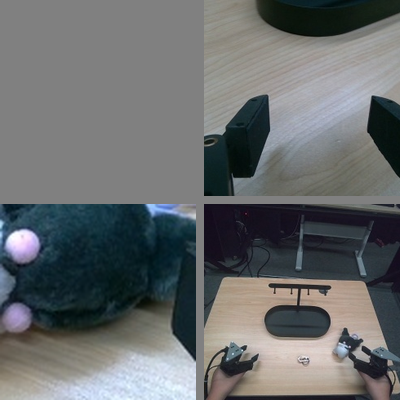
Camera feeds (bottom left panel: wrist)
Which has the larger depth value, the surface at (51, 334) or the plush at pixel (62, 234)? the surface at (51, 334)
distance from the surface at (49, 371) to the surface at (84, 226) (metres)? 0.052 m
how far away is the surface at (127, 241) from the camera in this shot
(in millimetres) 141 mm
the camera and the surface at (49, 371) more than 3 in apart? yes
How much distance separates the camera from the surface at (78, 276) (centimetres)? 13.5 cm
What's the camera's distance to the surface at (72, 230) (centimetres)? 13.2 cm
